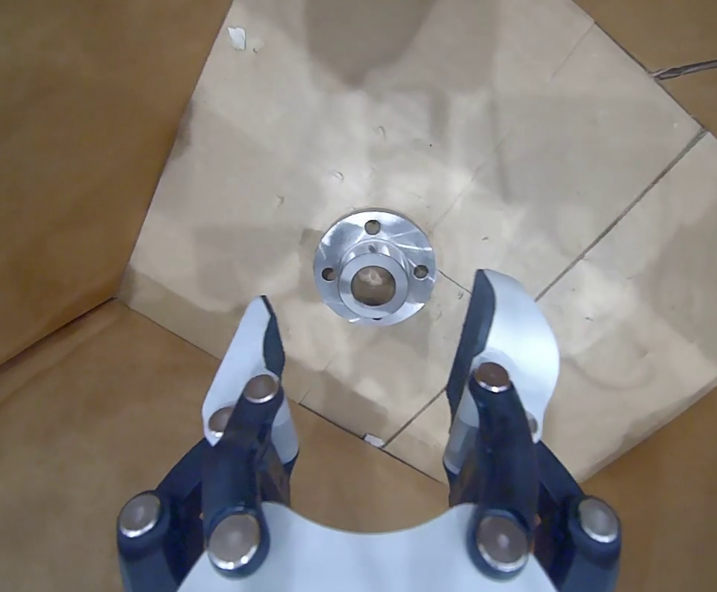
Please tell me the depth of the round metal flange at (375,272) as seen from the camera. (in cm) Number only. 17.2
Please tell me the depth of the surface at (634,295) as seen from the camera. (in cm) Number only. 16.1
Please tell me the depth of the surface at (627,38) as seen from the camera. (in cm) Number only. 11.2
Please tell me the depth of the surface at (590,151) as seen from the camera. (in cm) Number only. 13.9
Please tell me the depth of the surface at (428,210) as seen from the camera. (in cm) Number only. 16.1
Please tell me the depth of the surface at (172,16) as seen from the camera. (in cm) Number only. 11.4
So how far away from us is the surface at (482,479) in this picture (cm)? Number only. 6.6
The surface at (25,495) — depth (cm)? Number only. 12.0
